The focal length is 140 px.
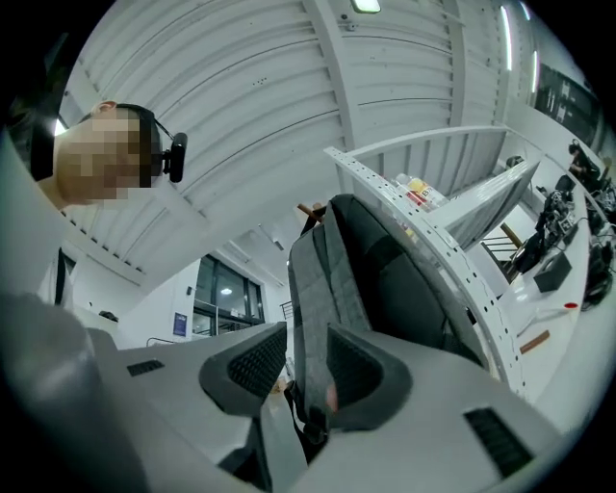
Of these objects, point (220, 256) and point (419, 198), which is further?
point (220, 256)

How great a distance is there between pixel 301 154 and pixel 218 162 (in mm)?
824

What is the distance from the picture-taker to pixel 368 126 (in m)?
1.20

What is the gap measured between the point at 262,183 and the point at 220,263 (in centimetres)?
391.0

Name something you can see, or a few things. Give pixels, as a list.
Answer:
- backpack (385, 280)

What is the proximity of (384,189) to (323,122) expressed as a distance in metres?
1.34

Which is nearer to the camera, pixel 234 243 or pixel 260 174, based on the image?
pixel 260 174

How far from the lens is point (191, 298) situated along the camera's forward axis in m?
2.61

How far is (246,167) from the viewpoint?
127.0cm

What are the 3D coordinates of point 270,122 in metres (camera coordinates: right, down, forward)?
(-0.341, -1.129, 1.036)

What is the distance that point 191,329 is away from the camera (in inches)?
91.36

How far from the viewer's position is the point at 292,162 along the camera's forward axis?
137.4cm

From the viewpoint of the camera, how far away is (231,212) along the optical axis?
145.4cm

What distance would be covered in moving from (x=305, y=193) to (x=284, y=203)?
0.798 feet

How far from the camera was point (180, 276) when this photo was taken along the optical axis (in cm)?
253.2

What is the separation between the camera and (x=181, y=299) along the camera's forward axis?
2379 millimetres

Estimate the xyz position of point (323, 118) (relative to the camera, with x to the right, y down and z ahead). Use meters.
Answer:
(0.141, -1.255, 1.121)

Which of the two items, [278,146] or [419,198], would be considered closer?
[419,198]
